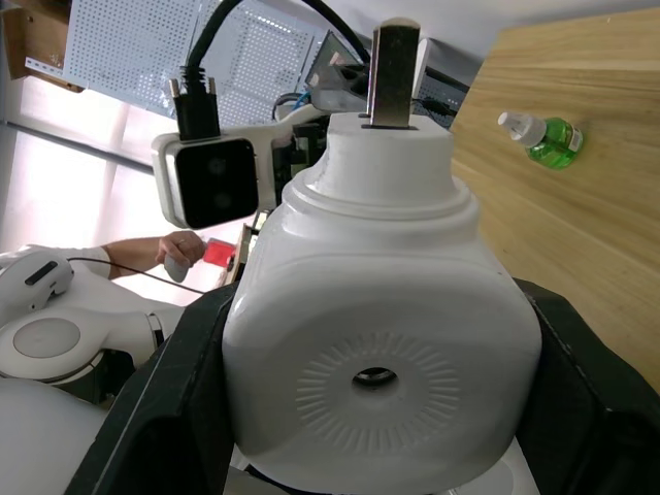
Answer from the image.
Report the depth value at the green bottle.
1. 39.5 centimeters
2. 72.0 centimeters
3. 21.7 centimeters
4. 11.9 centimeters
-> 1.
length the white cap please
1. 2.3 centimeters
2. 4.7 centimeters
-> 2.
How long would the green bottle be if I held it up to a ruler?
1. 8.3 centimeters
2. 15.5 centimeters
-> 1.
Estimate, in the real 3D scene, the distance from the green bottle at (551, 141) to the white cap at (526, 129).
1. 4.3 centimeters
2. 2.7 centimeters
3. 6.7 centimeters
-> 2.
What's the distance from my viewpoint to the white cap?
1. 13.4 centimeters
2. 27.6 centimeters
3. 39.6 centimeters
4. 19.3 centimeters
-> 3.
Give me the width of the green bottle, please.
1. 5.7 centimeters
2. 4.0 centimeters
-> 2.
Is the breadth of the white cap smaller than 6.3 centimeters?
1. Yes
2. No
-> 1.
